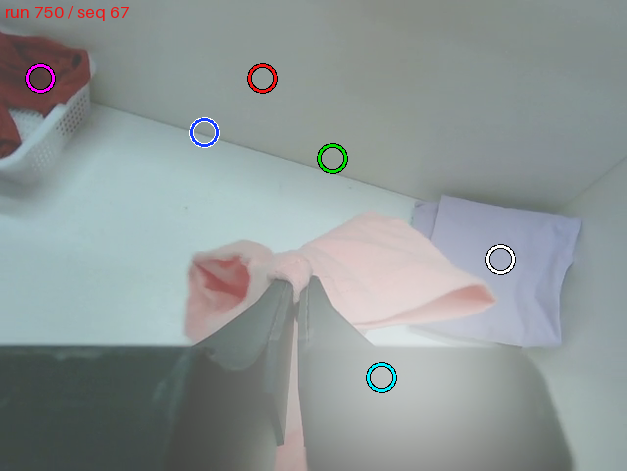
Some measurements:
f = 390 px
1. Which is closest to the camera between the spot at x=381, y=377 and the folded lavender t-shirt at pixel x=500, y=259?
The spot at x=381, y=377 is nearer the lens.
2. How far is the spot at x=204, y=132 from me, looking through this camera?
Depth: 73.3 cm.
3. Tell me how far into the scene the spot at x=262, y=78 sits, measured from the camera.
It's roughly 59.2 cm from the lens.
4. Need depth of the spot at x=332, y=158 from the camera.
Close to 70.9 cm.
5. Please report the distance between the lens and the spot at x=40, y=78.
It's 62.5 cm away.
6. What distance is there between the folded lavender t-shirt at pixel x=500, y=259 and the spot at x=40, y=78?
Close to 80.8 cm.
